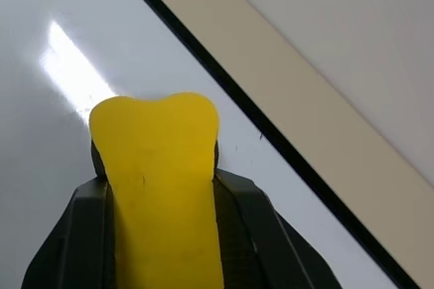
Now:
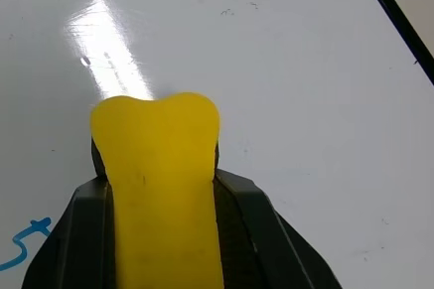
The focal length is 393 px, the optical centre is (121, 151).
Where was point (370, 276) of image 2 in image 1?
out of view
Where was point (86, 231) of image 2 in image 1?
on the gripper
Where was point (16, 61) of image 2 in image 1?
out of view
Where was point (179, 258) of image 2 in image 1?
moved
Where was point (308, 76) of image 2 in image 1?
hidden
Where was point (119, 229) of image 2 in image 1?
moved
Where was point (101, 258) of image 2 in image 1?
on the gripper
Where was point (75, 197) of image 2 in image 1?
on the gripper
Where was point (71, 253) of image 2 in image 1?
on the gripper
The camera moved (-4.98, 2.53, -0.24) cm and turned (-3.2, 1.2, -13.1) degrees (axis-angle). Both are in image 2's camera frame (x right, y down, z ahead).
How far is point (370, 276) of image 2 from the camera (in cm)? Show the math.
Match in image 1: out of view, so can't triangulate
Estimated depth ≈ 12.3 cm
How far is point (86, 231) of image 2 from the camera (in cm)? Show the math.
Match in image 1: it moves with the camera, so can't triangulate
Estimated depth ≈ 7.2 cm
